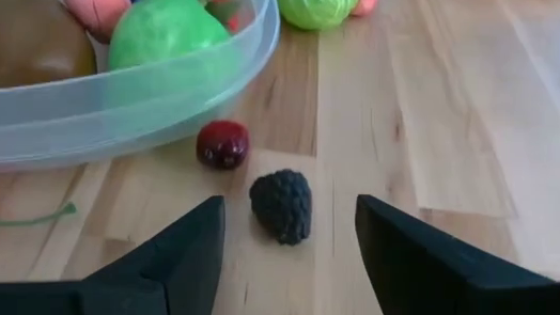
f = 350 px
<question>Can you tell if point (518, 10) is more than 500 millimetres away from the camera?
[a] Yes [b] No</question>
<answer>b</answer>
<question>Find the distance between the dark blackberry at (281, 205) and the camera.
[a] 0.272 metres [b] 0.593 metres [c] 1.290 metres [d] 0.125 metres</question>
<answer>d</answer>
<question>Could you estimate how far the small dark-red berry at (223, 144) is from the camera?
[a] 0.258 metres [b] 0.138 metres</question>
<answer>b</answer>
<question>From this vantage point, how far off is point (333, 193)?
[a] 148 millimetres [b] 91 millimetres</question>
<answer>a</answer>
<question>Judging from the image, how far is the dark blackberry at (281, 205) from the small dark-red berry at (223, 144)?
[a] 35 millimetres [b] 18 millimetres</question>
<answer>a</answer>
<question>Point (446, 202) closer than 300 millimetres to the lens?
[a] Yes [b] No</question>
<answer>a</answer>
